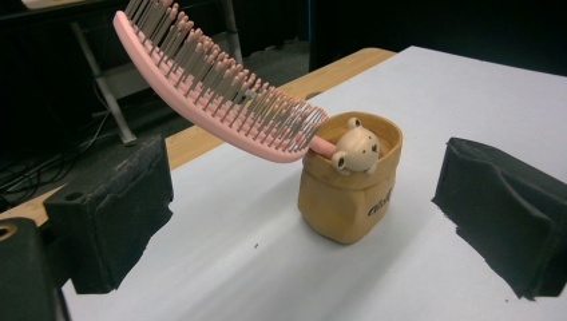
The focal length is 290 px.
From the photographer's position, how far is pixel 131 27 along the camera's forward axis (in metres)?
0.115

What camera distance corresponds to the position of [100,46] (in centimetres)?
133.0

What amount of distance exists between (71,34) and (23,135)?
0.521m

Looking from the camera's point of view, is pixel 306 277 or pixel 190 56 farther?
pixel 306 277

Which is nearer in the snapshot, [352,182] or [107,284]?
[107,284]

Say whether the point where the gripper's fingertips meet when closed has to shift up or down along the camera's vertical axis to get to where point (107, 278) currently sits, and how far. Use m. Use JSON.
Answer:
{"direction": "down", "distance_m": 0.025}

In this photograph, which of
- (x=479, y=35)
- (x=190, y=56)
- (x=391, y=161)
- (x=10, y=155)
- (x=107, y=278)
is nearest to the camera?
(x=107, y=278)

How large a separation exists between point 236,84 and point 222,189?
7.17 inches

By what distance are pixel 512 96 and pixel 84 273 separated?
1.651 feet

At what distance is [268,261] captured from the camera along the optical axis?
230 millimetres

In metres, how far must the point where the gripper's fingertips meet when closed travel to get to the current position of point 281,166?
0.208

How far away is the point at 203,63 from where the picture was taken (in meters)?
0.123

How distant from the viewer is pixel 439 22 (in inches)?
38.00

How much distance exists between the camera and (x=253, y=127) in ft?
0.464

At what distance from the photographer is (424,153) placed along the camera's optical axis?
0.319 meters

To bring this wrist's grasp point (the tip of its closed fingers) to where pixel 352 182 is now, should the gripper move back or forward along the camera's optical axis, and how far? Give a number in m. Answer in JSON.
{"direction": "forward", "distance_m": 0.084}

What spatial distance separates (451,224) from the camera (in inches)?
9.64

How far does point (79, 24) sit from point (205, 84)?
147.9cm

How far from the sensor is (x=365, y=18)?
49.95 inches

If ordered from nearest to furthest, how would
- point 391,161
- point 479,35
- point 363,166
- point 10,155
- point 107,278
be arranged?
point 107,278 → point 363,166 → point 391,161 → point 479,35 → point 10,155

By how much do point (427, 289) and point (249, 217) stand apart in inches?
5.99

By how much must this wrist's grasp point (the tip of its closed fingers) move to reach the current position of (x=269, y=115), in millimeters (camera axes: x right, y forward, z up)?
(-17, 37, 25)

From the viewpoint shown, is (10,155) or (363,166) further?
(10,155)

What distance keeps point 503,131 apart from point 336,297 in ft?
0.948

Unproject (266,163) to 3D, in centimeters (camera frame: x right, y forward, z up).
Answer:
(-1.9, 32.4, -0.3)

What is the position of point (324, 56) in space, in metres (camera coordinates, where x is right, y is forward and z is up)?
(0.216, 1.536, 0.551)

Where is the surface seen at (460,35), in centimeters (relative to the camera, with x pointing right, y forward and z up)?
(56.0, 91.0, 39.6)
